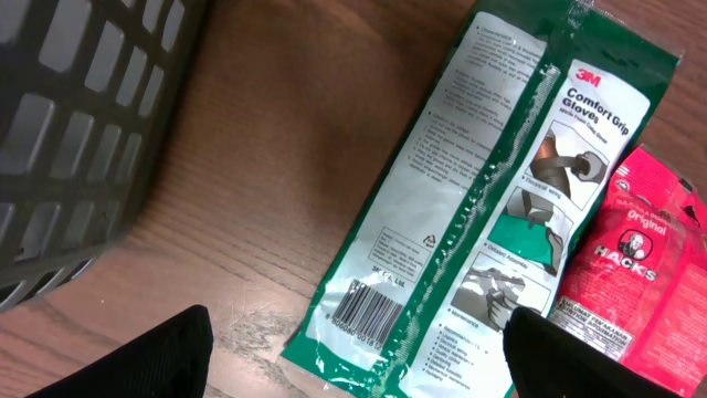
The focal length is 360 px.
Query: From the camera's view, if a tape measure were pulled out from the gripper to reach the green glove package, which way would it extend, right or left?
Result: right
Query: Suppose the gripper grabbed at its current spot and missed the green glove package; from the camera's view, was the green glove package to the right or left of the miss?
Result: right
